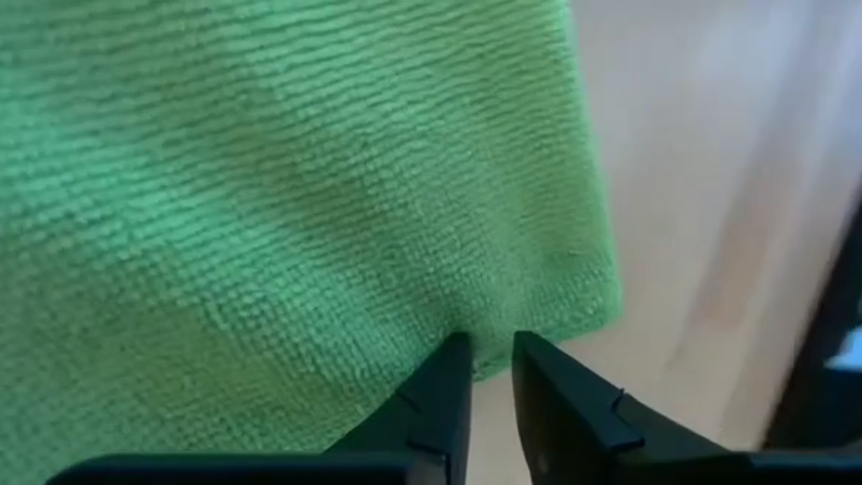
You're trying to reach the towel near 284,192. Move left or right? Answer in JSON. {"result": "left"}
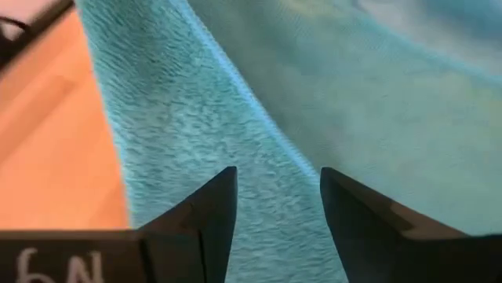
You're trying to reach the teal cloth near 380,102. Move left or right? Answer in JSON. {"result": "right"}
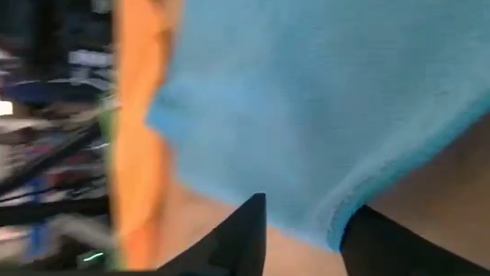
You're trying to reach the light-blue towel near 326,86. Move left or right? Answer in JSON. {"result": "right"}
